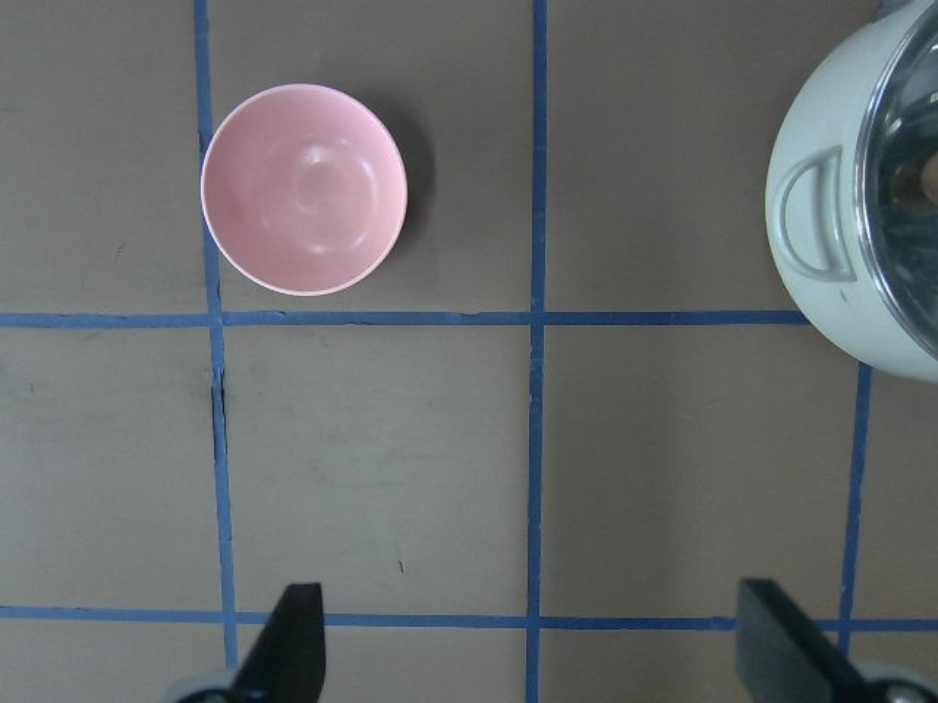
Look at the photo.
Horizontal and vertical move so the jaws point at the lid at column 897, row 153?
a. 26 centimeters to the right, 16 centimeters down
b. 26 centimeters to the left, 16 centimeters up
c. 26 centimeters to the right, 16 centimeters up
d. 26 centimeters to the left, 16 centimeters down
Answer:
c
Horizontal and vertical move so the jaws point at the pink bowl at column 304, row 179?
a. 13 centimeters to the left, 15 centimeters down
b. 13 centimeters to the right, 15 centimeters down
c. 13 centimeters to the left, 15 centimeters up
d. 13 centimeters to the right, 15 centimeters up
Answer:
c
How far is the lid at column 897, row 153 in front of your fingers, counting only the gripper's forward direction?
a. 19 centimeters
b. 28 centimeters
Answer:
b
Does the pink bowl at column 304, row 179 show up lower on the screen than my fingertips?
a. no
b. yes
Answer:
a
